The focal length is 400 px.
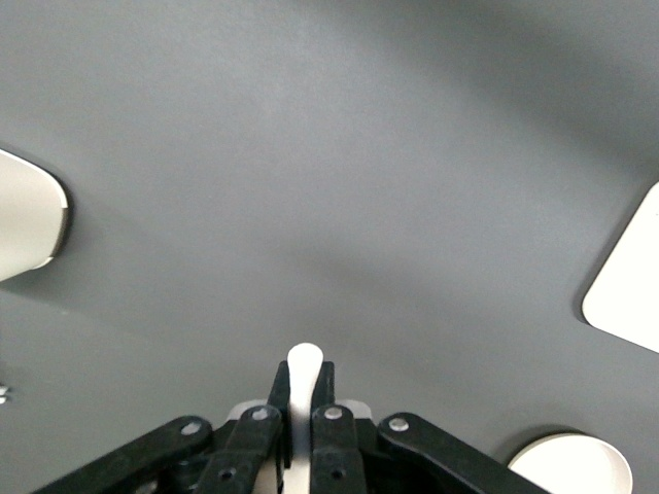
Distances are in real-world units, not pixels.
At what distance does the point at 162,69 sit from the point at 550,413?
2.319 ft

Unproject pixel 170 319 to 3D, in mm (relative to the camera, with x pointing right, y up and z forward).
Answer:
(-222, -93, 544)

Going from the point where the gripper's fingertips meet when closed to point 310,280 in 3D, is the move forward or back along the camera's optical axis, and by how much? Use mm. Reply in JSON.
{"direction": "forward", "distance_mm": 368}

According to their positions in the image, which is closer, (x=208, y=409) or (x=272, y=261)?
(x=272, y=261)

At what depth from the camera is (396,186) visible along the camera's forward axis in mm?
500

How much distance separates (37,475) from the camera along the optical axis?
2.000 feet

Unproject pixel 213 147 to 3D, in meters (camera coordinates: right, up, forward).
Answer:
(-0.145, 0.127, 0.486)

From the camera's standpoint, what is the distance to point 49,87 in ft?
1.52

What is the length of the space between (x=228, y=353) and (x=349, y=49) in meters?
0.42

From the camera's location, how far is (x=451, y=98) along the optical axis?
1.554ft

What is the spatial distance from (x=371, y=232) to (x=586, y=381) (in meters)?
0.39

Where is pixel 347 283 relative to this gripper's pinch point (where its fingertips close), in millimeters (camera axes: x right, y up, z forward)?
(30, 19, 369)

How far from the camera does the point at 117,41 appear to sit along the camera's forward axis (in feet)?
1.49

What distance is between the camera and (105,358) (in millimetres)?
559

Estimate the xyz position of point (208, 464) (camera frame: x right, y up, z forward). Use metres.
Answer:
(-0.029, -0.050, 0.092)

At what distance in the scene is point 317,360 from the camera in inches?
5.99

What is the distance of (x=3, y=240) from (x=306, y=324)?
35.0cm

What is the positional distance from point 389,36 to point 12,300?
592 mm

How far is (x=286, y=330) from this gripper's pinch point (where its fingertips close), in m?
0.39

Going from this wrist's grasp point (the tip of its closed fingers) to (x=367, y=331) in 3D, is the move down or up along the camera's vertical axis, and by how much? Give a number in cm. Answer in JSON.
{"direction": "down", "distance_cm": 4.9}

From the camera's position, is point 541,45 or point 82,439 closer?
point 541,45

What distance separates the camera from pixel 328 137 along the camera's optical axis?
48.4 cm

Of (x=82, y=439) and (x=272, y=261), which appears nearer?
(x=272, y=261)

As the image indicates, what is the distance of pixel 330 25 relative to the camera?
0.45 meters

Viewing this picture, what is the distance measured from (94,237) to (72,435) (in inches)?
12.42
